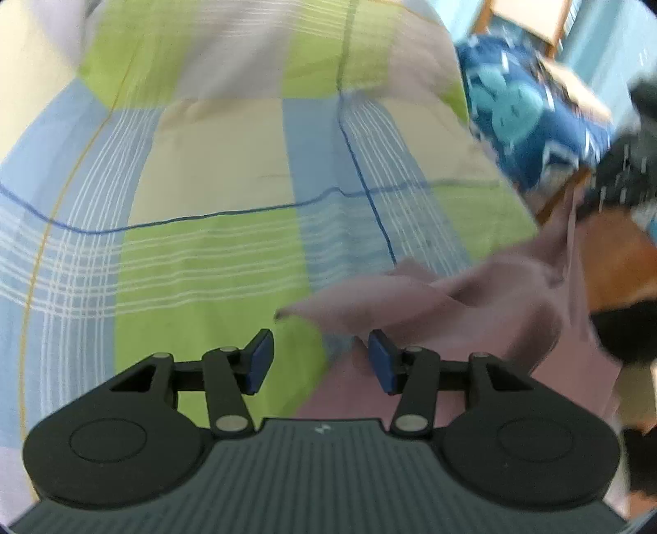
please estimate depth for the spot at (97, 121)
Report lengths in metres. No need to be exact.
Around 0.26 metres.
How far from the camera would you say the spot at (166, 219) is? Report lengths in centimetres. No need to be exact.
Around 23 centimetres.
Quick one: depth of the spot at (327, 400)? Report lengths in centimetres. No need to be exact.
Around 17 centimetres.
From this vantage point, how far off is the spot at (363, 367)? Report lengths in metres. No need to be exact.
Around 0.19 metres.
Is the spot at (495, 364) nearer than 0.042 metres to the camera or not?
No.
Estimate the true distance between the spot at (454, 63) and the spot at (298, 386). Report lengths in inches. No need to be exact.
Around 21 inches.
